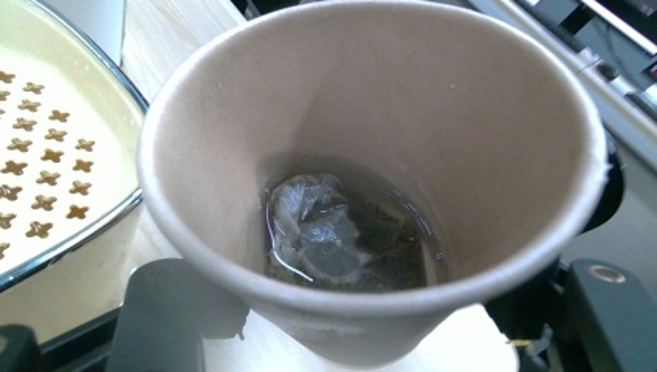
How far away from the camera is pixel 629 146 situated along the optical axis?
1203 millimetres

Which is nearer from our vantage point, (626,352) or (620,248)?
(626,352)

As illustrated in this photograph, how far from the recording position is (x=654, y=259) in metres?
1.25

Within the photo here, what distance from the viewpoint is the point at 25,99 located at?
14.4cm

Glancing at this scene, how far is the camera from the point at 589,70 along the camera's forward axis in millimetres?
1261

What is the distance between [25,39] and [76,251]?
0.383 ft

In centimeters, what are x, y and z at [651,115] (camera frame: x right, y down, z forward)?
(118.0, -25.6, 122.2)

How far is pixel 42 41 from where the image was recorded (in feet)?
0.49

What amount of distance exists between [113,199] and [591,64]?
169.0cm

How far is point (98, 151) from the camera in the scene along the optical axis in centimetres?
14.5

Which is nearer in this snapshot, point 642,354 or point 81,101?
point 642,354

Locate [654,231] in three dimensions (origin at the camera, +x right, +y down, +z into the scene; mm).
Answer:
(1204, 170, 1235)

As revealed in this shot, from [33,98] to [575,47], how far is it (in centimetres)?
173.9

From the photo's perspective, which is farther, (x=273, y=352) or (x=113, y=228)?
(x=273, y=352)

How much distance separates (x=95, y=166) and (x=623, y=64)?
1861mm

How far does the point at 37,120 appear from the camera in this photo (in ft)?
0.46

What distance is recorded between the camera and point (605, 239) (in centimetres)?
132.6
